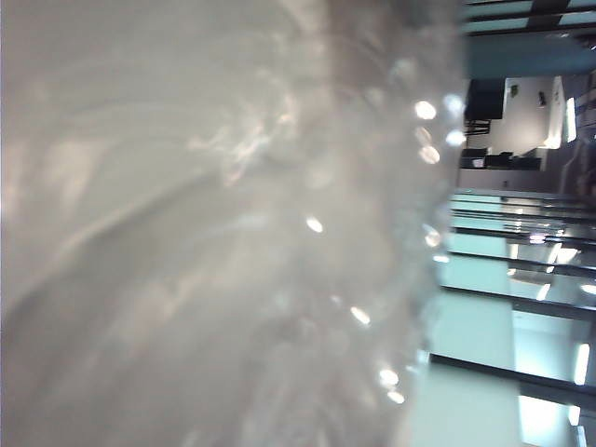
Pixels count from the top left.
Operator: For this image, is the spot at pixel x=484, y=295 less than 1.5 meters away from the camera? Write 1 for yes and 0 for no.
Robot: 0
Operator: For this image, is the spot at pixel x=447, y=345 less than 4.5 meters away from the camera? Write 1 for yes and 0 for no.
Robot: 1
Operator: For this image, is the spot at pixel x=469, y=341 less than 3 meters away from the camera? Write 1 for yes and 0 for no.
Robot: 1
